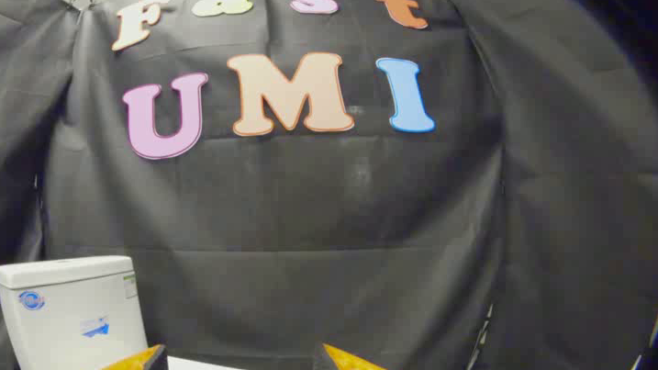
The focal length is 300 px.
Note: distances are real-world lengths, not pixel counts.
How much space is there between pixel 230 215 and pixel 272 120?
323 millimetres

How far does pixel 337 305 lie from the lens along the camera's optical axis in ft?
2.568

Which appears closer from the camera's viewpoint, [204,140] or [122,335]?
[122,335]

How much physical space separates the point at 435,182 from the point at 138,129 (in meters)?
0.915

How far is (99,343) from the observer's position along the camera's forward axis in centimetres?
39.8

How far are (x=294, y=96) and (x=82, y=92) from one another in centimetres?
74.3

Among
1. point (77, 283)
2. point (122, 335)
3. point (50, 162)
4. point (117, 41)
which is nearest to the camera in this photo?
point (77, 283)

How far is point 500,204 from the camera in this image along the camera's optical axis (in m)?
0.930

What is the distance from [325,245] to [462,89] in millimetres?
780

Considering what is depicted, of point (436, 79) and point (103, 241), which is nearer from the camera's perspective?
point (103, 241)

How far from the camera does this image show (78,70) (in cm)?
75.2

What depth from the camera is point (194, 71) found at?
2.659ft

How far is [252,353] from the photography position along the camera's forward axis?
0.710 meters

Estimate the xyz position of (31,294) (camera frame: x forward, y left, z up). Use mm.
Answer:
(288, 499, -195)

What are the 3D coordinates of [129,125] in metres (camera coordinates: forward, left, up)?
(0.771, 0.591, 0.243)

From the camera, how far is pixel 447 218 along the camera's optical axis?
0.887 m

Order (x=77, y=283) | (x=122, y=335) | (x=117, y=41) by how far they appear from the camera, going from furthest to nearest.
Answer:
(x=117, y=41) → (x=122, y=335) → (x=77, y=283)

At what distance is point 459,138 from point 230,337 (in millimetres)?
992

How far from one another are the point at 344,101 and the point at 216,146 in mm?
399

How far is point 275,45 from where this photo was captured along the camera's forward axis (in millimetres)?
844

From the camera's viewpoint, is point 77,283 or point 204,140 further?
point 204,140

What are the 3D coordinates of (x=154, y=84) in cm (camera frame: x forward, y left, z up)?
(79.7, 51.7, 40.0)

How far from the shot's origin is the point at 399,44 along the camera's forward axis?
92.7 cm
